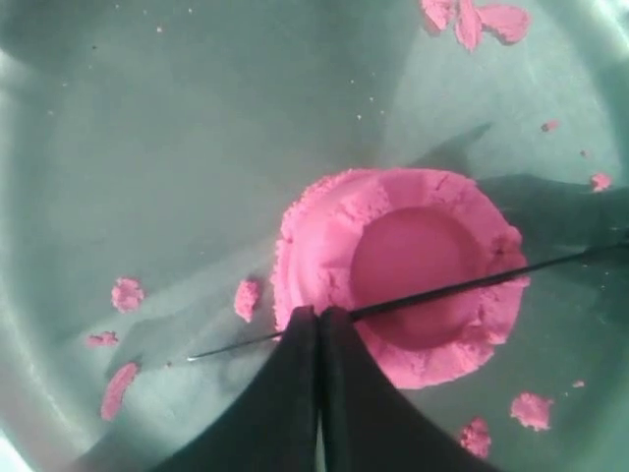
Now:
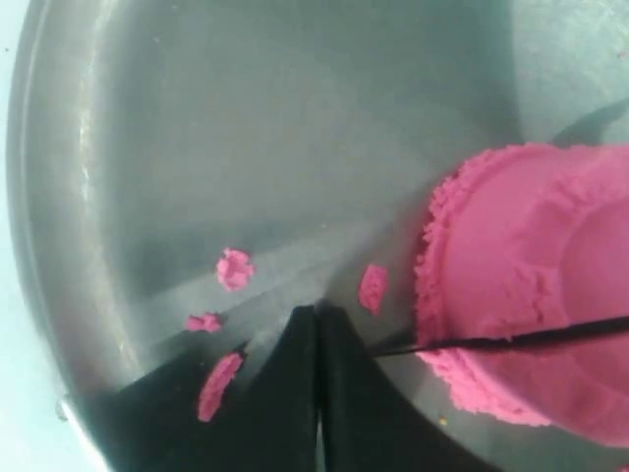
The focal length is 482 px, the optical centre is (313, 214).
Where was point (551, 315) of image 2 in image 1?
[340, 302]
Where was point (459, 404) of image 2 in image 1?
hidden
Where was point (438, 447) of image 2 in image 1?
on the gripper
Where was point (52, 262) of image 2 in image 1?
out of view
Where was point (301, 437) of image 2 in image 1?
on the gripper
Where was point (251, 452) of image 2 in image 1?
on the gripper
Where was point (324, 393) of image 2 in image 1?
on the gripper
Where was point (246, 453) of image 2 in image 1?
on the gripper
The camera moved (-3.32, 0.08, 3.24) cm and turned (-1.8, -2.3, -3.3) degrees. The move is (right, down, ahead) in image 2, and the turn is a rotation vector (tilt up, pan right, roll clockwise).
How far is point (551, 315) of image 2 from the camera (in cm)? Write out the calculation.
In image 1: (340, 302)
Lens distortion: small
With the camera's turn undone = (340, 302) rotated by (1.8, 2.3, 3.3) degrees = (355, 289)
Shift in x = 355 − 551 = -196 px
Pixels from centre = 355 − 313 = 42 px
Depth = (focal length × move right − pixels from centre × move ahead) / shift = (482 × (-3.32) − 42 × 3.24) / (-196) = (-1600.24 − 136.08) / (-196) = -1736.32 / (-196) = 8.9 cm
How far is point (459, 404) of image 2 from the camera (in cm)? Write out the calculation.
In image 1: hidden, so can't triangulate
Depth by eye ≈ 12.3 cm
